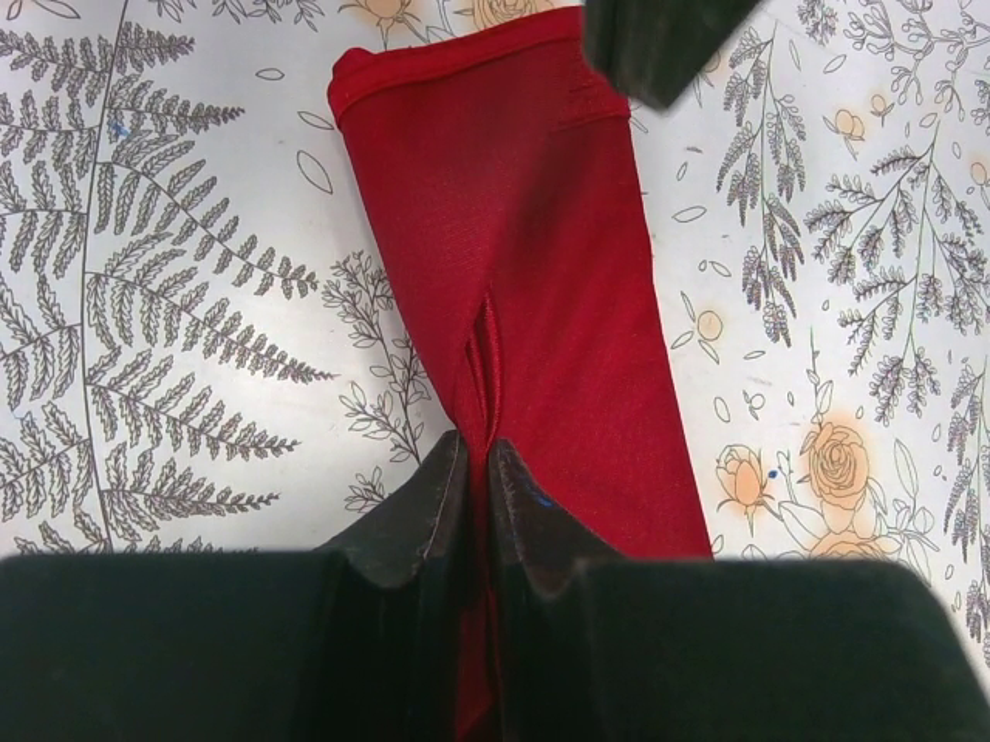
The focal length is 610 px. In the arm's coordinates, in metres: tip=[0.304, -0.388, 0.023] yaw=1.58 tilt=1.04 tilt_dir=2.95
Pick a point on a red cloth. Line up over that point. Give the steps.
Red cloth: pixel (489, 146)
Where the gripper would land: (477, 449)
Offset right in the image ≈ -0.003 m
Offset up in the image ≈ 0.071 m
Image right, in the arm's axes = (cos(yaw), sin(yaw)) = (cos(1.58), sin(1.58)) = (-0.009, 1.000)
Image up, in the arm's axes = (-sin(yaw), cos(yaw)) = (-1.000, -0.009)
Move = offset right * image right + offset up * image up = -0.003 * (-0.009, 1.000) + 0.071 * (-1.000, -0.009) = (-0.071, -0.004) m
Target = tip + move = (0.304, -0.388) + (-0.071, -0.004) = (0.233, -0.392) m
Length of the move = sqrt((-0.071)^2 + (-0.004)^2) = 0.071 m
Lined up already (within 0.02 m)? 0.071 >= 0.02, so no
